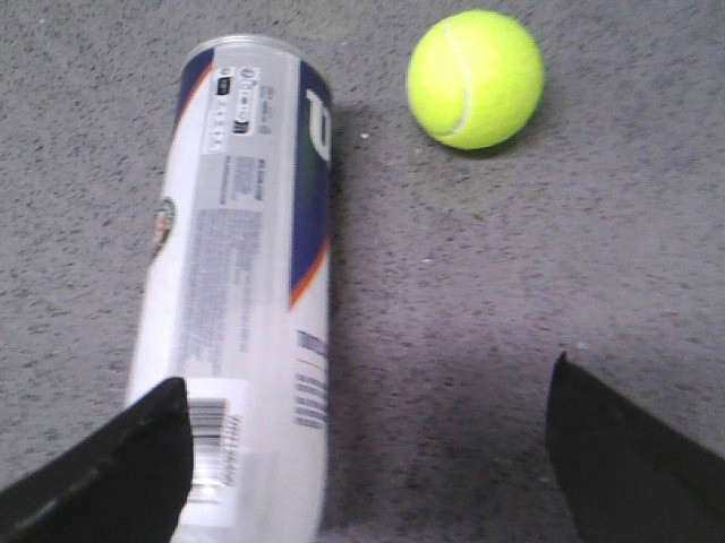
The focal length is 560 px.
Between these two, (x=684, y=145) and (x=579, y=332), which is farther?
(x=684, y=145)

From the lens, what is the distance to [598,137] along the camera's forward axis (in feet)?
0.999

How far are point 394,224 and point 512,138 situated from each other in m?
0.084

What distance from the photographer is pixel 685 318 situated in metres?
0.258

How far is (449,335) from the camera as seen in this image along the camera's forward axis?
261 mm

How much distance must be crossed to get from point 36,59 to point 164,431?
345 millimetres

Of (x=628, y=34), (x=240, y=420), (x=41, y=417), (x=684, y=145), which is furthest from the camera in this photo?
(x=628, y=34)

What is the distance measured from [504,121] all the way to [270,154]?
0.378ft

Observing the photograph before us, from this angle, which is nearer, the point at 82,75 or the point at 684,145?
the point at 684,145

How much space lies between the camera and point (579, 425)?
99mm

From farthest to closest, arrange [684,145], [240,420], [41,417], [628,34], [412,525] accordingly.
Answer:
[628,34] → [684,145] → [41,417] → [412,525] → [240,420]

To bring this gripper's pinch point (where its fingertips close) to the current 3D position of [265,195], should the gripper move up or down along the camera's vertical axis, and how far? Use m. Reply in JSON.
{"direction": "up", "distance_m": 0.057}

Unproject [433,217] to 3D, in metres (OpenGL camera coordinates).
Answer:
(0.039, 0.021, -0.288)

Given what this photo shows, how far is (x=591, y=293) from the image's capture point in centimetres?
26.6

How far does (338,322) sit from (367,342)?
0.68 inches

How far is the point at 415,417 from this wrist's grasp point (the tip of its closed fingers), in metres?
0.136

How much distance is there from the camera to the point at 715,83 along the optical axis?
12.45 inches

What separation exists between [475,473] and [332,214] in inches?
5.58

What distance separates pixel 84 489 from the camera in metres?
0.075

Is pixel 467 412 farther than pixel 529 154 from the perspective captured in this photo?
No

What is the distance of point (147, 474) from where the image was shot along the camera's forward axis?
0.304 ft

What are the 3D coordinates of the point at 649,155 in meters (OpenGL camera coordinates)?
(0.154, 0.054, -0.297)

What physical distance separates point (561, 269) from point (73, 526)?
0.799 feet

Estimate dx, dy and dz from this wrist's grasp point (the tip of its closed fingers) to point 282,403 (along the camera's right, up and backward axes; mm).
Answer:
(-29, -18, -77)

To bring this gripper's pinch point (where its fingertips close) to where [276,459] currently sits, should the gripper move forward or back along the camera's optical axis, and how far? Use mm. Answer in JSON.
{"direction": "forward", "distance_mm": 70}

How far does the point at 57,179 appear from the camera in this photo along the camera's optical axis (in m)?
0.313

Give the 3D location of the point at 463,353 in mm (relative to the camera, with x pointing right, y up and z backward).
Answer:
(48, -44, -257)
